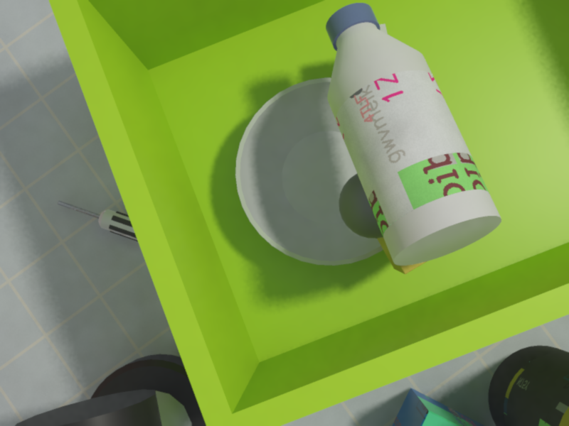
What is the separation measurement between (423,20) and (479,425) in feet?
0.96

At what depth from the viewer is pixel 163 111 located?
506mm

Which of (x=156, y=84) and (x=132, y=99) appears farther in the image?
(x=156, y=84)

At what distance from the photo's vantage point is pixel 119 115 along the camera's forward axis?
0.34m

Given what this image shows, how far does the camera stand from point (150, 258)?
0.33 meters

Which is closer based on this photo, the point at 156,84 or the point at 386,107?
the point at 386,107

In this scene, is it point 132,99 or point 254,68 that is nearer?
point 132,99

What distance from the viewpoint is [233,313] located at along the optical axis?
0.46 metres

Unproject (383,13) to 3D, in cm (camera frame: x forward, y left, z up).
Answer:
(50.5, -7.4, 15.0)

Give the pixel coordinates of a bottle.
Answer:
[404, 143]

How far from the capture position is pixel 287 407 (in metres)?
0.32

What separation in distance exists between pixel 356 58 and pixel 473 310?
0.488ft

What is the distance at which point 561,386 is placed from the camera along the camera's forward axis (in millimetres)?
376

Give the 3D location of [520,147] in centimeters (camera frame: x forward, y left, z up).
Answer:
(49.3, -17.2, 4.8)

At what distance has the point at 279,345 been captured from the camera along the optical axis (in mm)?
490

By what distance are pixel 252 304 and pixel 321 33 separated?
0.21 meters

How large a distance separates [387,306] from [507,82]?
18.7 centimetres

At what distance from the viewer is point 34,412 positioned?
497 mm
